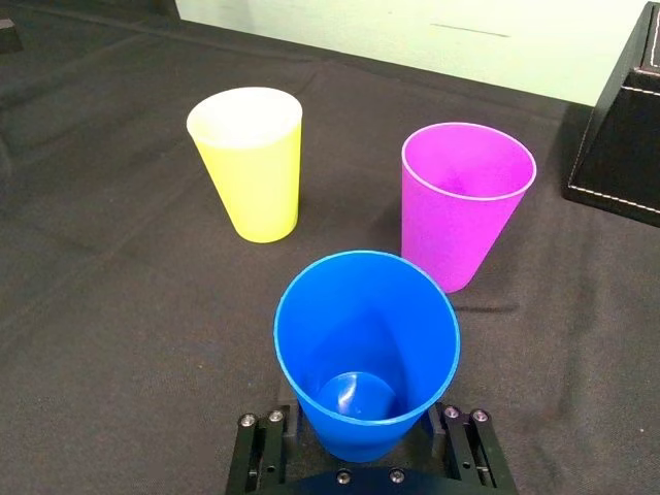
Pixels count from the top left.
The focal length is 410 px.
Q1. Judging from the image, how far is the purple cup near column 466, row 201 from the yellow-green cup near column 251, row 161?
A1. 11.0 centimetres

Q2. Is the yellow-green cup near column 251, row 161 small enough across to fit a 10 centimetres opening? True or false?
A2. true

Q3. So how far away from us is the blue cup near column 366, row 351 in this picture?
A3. 18.4 centimetres

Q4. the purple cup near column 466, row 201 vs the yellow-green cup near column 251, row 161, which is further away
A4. the yellow-green cup

